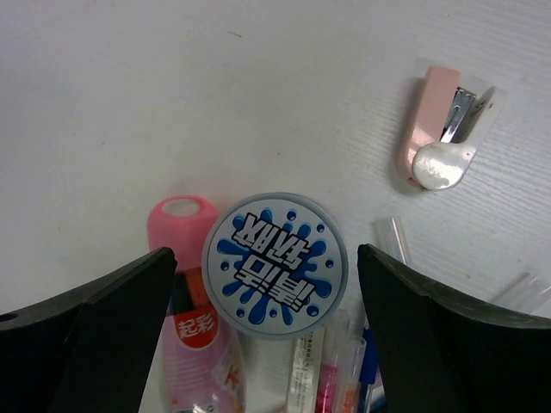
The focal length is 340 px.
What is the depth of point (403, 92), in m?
0.20
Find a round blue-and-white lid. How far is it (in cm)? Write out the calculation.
Location: (275, 267)
Endpoints: (275, 193), (275, 338)
Apparent span = 338 - 193 = 145 px
Real span ≈ 6.2 cm
Depth = focal length × real span / apparent span = 340 × 6.2 / 145 = 14.5 cm
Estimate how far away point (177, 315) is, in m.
0.17
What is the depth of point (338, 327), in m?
0.20
